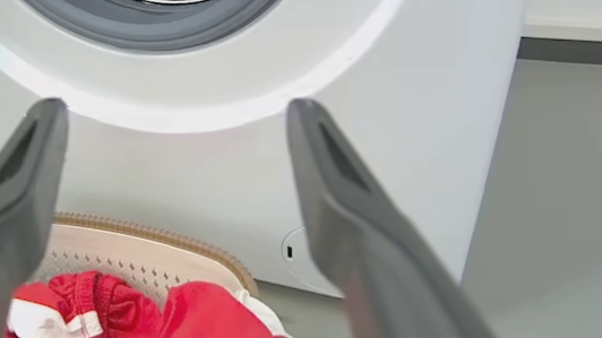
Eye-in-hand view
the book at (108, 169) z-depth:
book not found
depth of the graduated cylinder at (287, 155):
graduated cylinder not visible
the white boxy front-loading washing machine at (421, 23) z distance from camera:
420 millimeters
